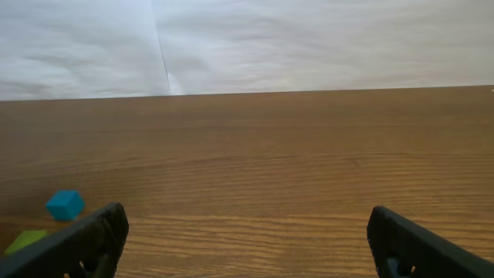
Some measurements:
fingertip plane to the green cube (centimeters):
11
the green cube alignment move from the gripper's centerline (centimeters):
23 left; 14 down
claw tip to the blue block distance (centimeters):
31
